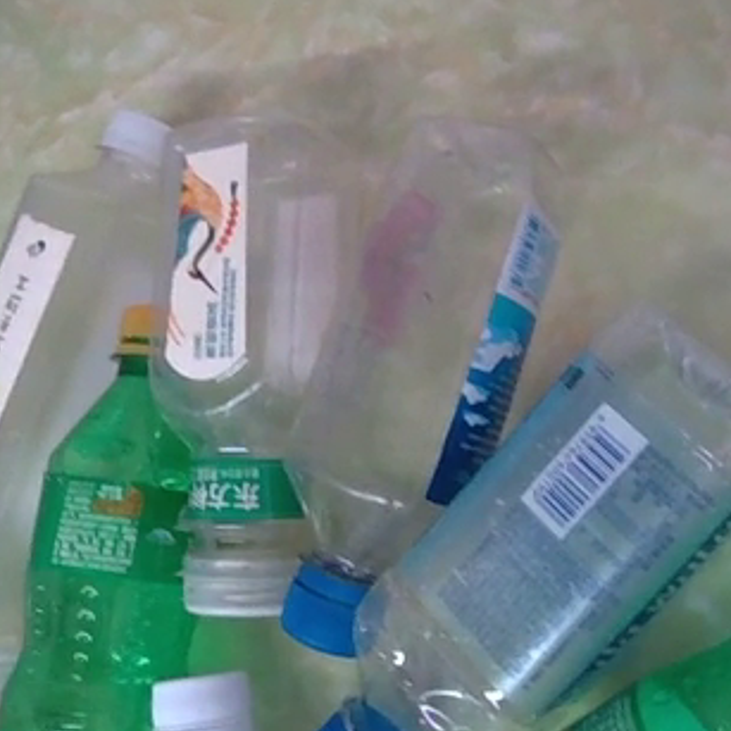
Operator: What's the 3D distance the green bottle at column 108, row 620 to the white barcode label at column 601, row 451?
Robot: About 16.9 centimeters apart.
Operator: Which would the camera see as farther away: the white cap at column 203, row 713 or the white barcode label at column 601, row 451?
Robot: The farther one is the white cap.
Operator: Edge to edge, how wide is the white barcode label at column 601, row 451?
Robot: Approximately 1.4 centimeters.
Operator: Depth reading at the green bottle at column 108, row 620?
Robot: Estimated at 29.4 centimeters.
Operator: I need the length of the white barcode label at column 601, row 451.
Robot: It comes to about 3.2 centimeters.
